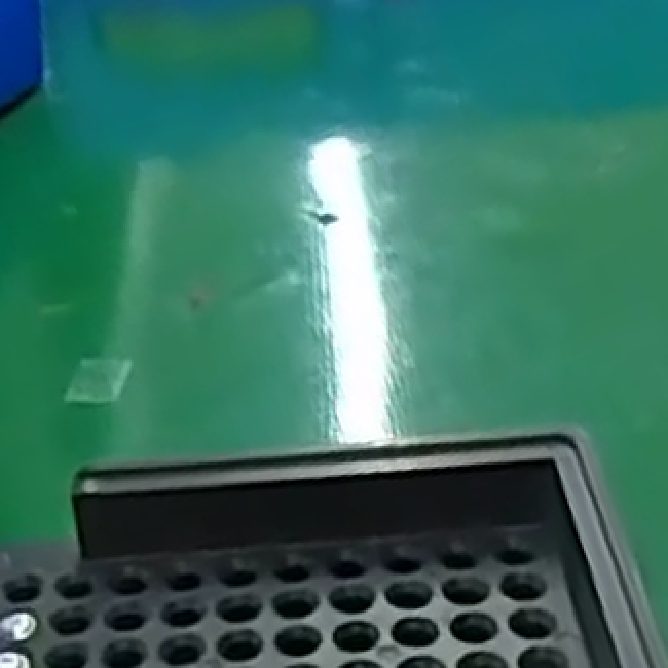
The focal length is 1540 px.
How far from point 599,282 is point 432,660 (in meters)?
0.116

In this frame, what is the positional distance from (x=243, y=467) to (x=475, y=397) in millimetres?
63

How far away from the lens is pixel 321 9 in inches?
16.88

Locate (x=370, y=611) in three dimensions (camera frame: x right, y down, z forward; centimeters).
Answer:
(0.4, 2.9, 16.0)

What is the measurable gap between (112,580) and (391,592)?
0.031 m

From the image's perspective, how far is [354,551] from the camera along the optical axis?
17.0 cm

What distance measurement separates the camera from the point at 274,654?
0.155 m

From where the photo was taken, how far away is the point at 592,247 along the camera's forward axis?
0.874 feet

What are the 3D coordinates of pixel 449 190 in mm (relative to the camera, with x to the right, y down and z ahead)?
(21, -26, 284)

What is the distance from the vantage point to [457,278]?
0.255 m

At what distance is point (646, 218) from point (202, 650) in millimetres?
147

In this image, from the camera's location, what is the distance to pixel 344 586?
6.43 inches

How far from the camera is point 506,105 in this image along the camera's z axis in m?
0.436

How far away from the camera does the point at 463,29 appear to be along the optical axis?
434 mm

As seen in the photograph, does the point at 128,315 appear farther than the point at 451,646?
Yes

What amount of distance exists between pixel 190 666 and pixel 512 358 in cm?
9.5

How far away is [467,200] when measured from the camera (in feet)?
0.917

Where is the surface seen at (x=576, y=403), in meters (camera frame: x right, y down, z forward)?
(0.034, 0.010, 0.222)

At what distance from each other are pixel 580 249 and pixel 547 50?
18.7 cm
